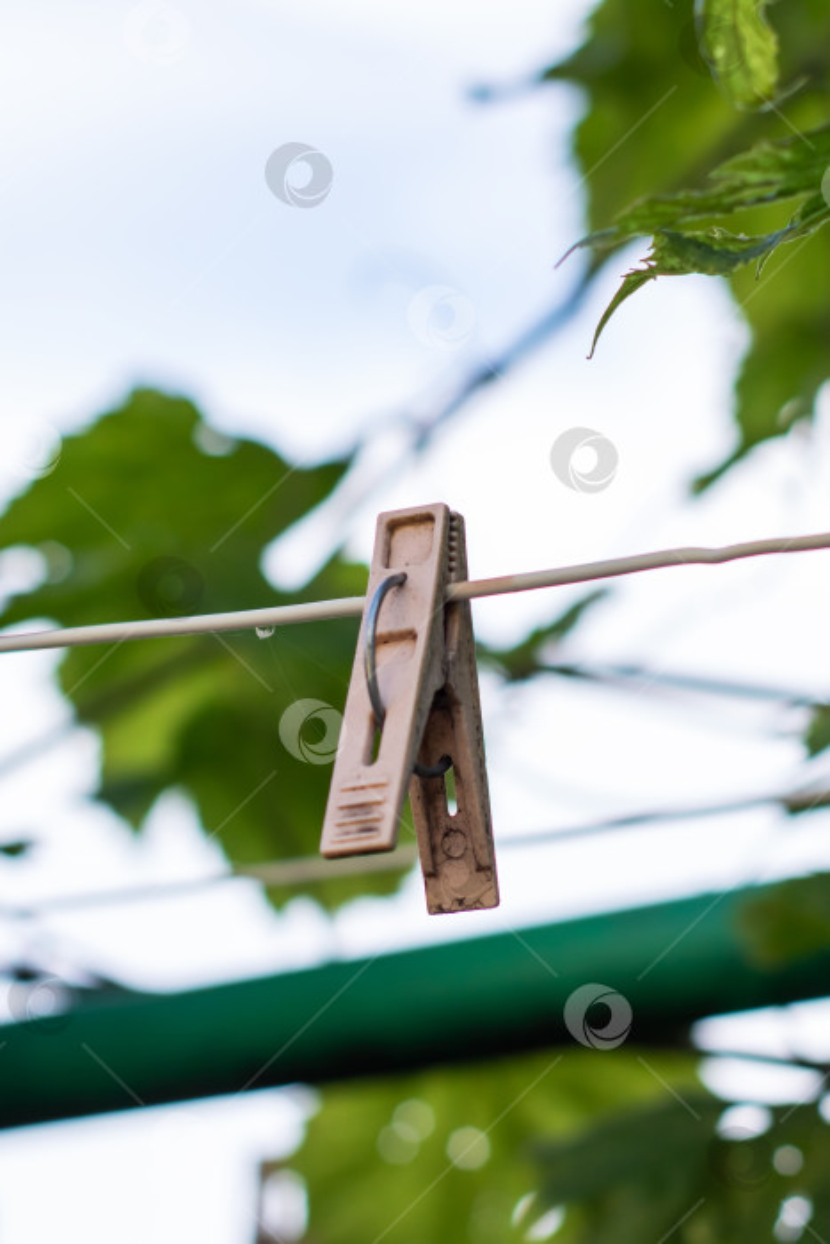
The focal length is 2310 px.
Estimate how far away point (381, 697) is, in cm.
39.8
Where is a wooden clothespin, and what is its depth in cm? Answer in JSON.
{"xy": [416, 715], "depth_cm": 39.2}
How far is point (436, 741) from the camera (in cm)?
41.8
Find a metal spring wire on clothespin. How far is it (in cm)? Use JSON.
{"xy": [372, 672], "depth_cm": 39.8}
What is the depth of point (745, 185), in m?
0.39
